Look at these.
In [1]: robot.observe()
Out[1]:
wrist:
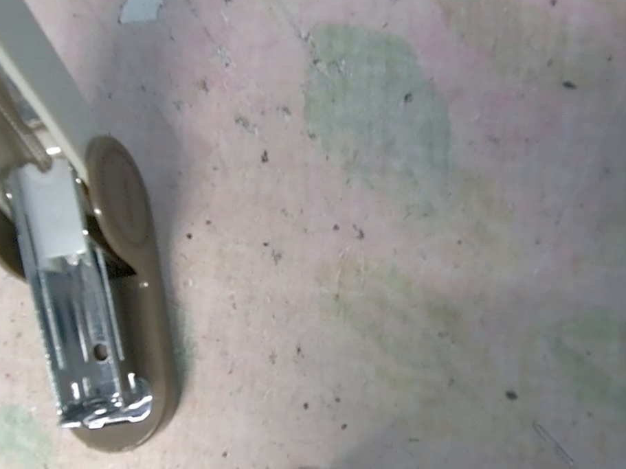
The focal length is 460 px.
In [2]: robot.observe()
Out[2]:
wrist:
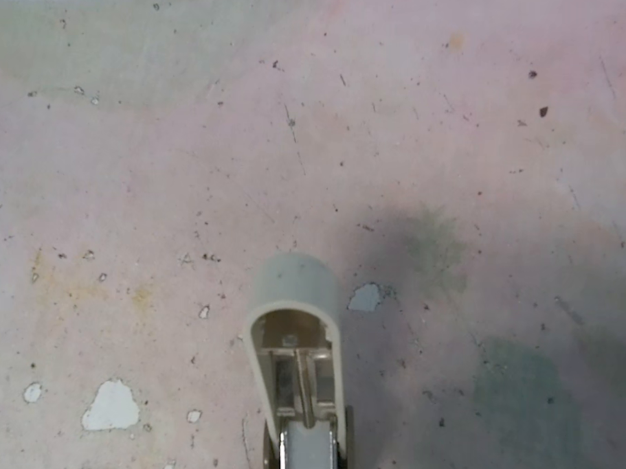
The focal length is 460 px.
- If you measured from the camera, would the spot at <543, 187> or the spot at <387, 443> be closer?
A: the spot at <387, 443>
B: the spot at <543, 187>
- A
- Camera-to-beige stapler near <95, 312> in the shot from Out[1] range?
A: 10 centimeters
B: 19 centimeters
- A
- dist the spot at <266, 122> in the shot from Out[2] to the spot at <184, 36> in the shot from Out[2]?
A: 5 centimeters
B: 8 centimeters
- A
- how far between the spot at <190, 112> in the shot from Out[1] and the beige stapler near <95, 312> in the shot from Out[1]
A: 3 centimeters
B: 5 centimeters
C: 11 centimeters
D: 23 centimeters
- B
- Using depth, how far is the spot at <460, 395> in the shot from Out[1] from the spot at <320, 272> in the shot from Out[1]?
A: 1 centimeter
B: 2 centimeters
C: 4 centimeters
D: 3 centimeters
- C
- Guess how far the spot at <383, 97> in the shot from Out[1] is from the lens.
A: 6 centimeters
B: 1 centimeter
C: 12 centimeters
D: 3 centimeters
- C
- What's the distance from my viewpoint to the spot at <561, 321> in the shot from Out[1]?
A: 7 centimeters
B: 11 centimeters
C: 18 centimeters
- B
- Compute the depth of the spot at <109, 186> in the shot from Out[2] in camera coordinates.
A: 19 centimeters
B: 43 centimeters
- A
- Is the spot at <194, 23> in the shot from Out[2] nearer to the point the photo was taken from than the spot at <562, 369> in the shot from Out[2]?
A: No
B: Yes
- A
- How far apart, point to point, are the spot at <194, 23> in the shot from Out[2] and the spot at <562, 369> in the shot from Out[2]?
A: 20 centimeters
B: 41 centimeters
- A
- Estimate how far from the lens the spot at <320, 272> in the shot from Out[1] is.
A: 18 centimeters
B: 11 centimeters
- B
